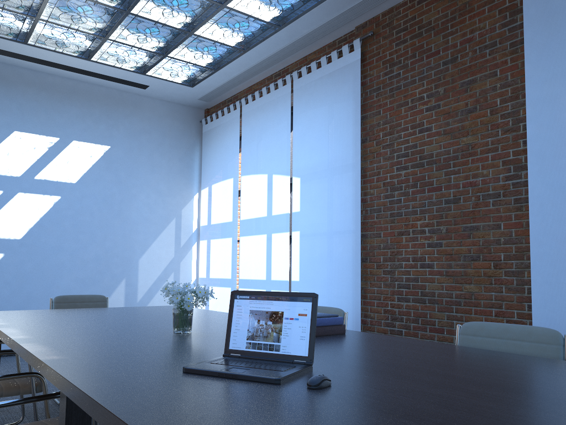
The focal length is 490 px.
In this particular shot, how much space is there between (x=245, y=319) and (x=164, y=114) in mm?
6838

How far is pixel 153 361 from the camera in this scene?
1.94 m

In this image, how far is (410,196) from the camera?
4.87m

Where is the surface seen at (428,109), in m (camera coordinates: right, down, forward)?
(1.41, -1.19, 4.76)

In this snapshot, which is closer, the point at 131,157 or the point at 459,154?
the point at 459,154

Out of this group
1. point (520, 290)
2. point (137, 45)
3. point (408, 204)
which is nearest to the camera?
point (520, 290)

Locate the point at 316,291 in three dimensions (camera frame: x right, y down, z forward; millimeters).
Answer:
(397, 709, 5810)

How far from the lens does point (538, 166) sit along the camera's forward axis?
380 cm

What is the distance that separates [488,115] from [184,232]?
536 cm

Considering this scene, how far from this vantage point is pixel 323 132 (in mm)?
5884

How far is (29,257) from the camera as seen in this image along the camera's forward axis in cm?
682

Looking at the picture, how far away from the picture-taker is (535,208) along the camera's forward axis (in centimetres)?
380

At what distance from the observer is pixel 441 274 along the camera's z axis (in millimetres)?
4530

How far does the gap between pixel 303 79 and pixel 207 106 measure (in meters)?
2.70

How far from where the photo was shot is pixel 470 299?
428cm

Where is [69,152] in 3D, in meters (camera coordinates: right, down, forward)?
(-3.15, -1.17, 7.21)

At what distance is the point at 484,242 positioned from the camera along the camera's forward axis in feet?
13.8

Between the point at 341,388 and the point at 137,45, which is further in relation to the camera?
the point at 137,45

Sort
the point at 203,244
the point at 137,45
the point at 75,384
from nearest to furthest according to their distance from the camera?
the point at 75,384, the point at 137,45, the point at 203,244

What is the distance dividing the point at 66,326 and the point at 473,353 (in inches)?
95.3

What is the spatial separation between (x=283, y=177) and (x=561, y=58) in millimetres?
3533

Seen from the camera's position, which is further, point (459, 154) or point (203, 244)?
point (203, 244)

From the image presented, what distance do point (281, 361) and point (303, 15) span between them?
460 cm
